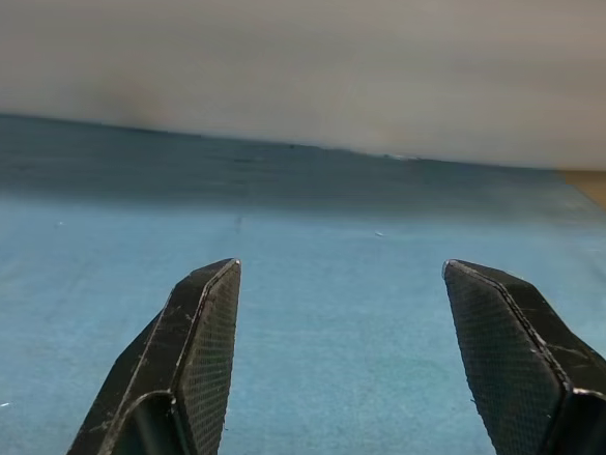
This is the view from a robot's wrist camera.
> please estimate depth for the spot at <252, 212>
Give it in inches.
approx. 13.5in
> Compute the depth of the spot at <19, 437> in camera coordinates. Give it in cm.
approx. 16.2cm
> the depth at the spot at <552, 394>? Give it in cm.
approx. 6.2cm
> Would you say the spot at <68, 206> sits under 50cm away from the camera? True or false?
true
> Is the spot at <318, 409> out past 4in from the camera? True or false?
true
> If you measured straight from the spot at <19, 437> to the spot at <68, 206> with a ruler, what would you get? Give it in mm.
approx. 203mm
